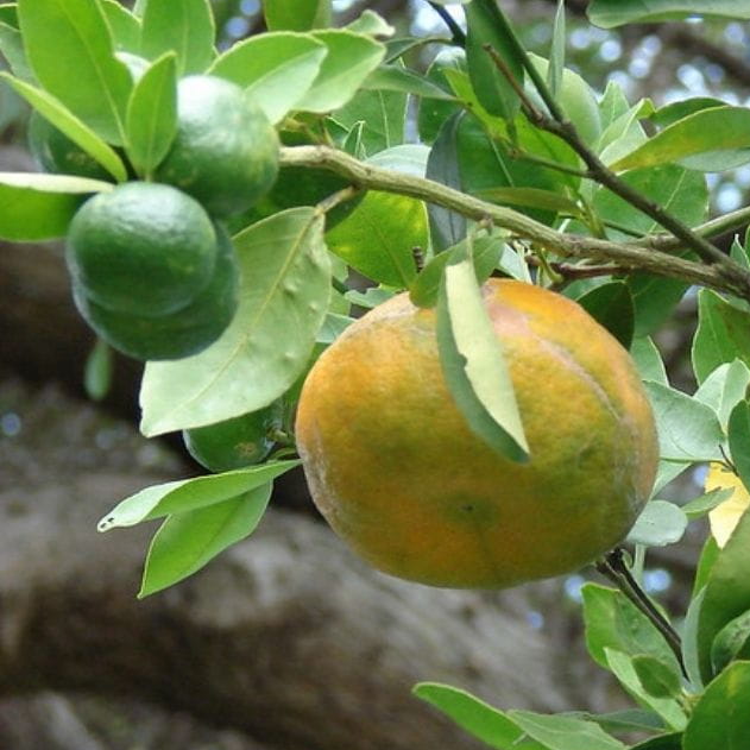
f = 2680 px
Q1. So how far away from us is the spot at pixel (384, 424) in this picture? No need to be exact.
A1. 56 centimetres

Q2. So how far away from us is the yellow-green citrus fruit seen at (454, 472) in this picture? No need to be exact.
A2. 56 centimetres

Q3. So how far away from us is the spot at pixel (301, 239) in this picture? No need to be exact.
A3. 55 centimetres

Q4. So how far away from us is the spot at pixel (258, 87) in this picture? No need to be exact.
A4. 51 centimetres

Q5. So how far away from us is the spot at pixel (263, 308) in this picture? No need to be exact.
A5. 55 centimetres

